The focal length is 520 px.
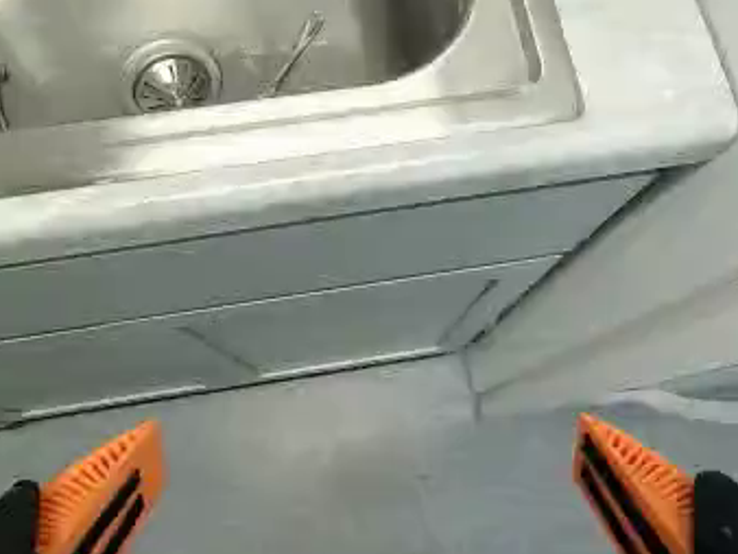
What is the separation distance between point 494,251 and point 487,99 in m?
0.174

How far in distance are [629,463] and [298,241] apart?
26.3 centimetres

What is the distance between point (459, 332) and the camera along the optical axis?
0.915 metres

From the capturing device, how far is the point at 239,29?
1.965 feet

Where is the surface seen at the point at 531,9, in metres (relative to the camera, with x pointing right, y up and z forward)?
(0.102, 0.169, 0.342)

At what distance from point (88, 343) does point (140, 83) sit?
0.941ft

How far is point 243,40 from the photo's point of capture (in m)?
0.597

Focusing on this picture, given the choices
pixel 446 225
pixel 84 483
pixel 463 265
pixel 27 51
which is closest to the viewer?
pixel 84 483

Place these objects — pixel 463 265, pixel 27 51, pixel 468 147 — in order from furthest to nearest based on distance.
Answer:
pixel 27 51 → pixel 463 265 → pixel 468 147

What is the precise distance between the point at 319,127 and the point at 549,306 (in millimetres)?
435

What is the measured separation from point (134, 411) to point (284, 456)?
348 millimetres

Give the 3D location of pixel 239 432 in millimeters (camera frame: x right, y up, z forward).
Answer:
(-281, -336, 1097)

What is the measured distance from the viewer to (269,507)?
1052 mm

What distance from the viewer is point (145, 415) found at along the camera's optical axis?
111.0 cm

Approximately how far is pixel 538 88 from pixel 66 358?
1.866 feet

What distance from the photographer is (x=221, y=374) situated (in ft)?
2.951

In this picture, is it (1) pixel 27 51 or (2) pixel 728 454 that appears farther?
(2) pixel 728 454

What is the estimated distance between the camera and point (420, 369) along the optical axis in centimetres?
114.7

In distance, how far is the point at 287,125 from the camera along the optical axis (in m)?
0.314

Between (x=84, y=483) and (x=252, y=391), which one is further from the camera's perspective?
(x=252, y=391)

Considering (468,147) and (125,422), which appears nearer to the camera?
(468,147)

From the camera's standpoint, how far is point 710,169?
350 millimetres

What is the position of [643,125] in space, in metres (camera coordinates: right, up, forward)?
(0.163, 0.090, 0.319)
